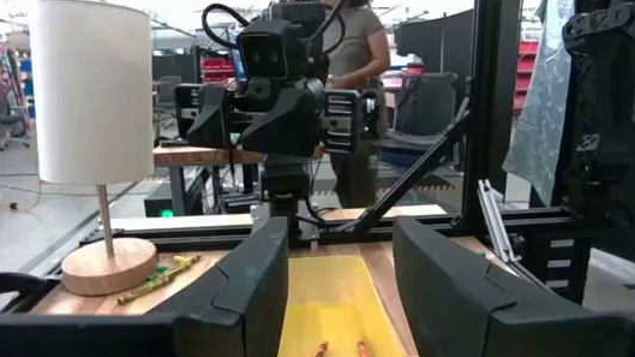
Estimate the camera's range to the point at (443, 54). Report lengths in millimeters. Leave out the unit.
3816
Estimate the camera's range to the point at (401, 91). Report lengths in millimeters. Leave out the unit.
3284
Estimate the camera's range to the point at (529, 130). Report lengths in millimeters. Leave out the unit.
2824
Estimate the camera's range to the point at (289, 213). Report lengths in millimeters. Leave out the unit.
727
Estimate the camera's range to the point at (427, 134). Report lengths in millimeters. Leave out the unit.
3111
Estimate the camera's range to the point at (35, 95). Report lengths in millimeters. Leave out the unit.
513
